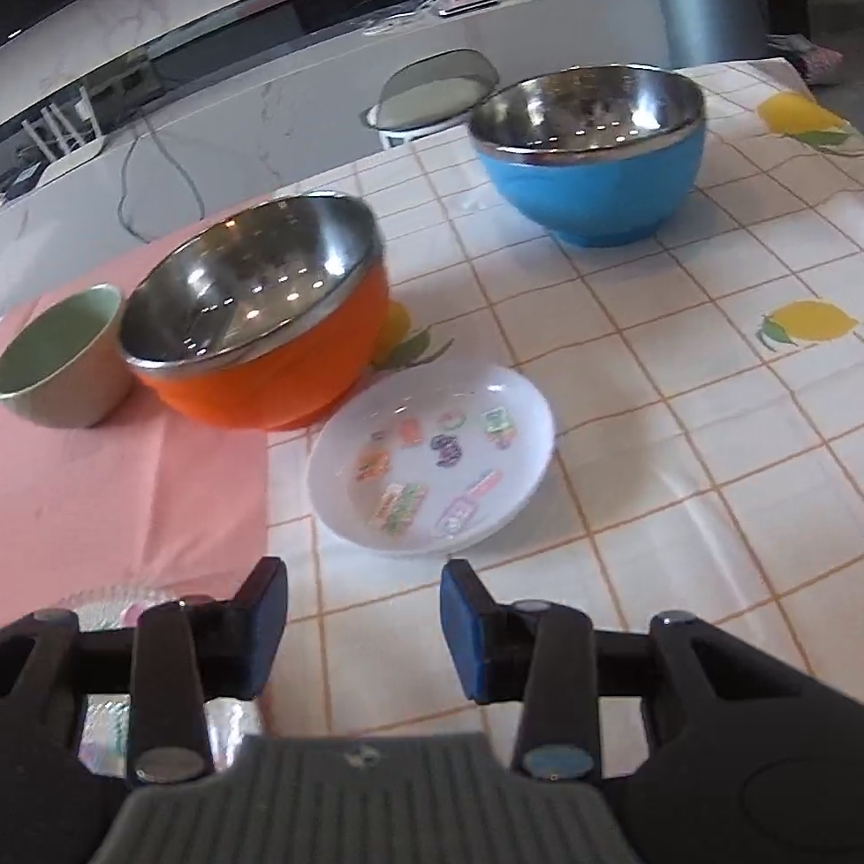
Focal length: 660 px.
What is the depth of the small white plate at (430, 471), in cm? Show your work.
Actual span ≈ 9.5 cm
Edge pixels: (308, 495), (554, 426)
Span in pixels = sqrt((554 - 308)^2 + (495 - 426)^2) = 255 px
Depth = focal length * actual span / span in pixels = 660 * 9.5 / 255 = 24.6 cm
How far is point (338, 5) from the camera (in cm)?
143.6
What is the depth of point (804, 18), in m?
1.192
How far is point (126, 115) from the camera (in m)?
1.486
